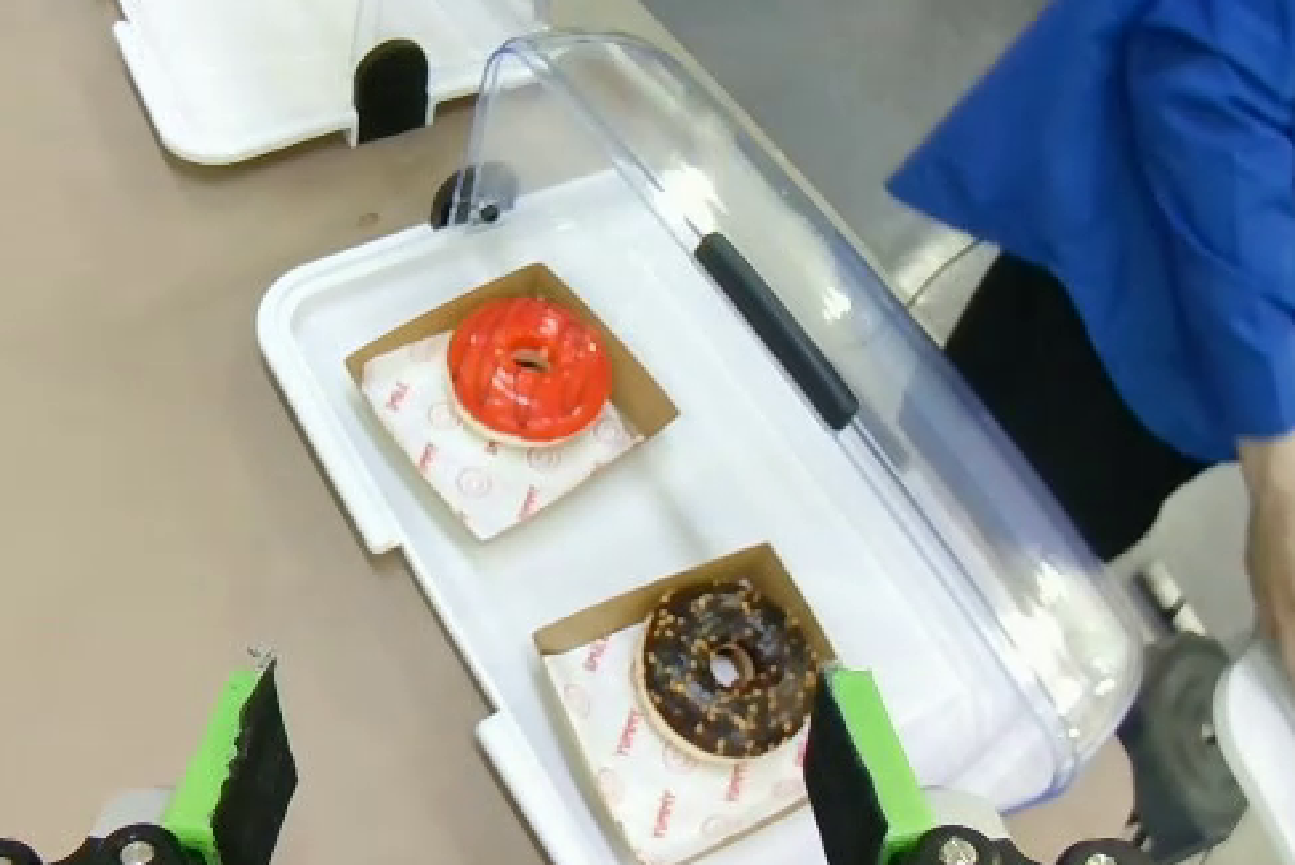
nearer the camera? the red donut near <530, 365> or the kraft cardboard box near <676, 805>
the kraft cardboard box
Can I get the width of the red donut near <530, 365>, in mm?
88 millimeters
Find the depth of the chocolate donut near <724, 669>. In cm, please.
46.0 centimeters
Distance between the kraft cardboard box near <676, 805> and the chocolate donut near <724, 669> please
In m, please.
0.071 meters
